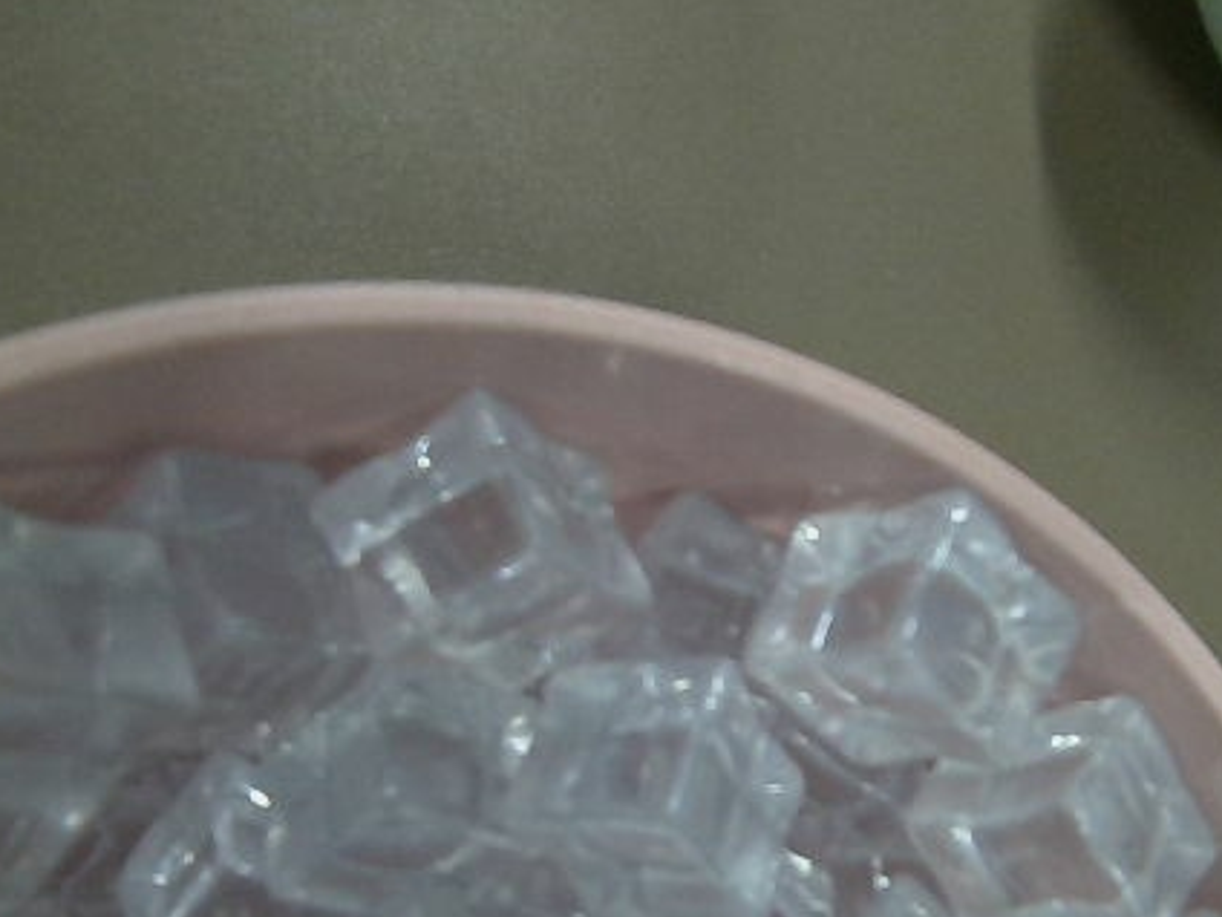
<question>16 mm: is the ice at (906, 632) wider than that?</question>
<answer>yes</answer>
